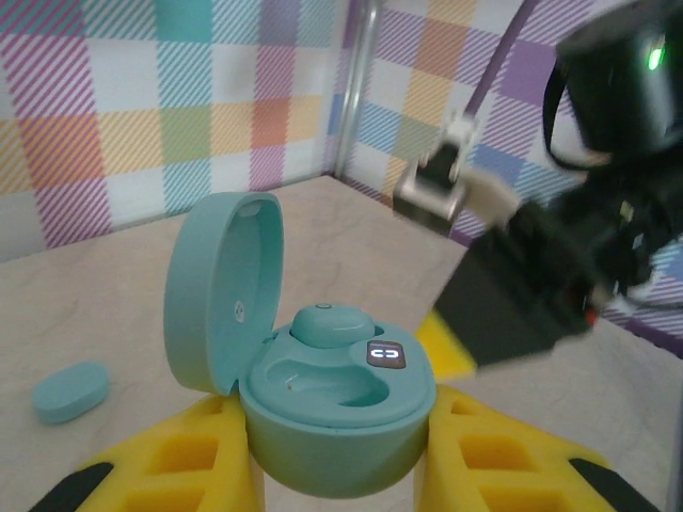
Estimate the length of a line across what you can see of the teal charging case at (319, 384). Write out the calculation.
True span ≈ 5.6 cm
Edges: (177, 239), (407, 473)
Span in pixels = √((407 − 177)² + (473 − 239)²) = 328 px
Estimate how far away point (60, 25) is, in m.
0.47
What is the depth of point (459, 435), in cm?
6.7
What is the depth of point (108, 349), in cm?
43.2
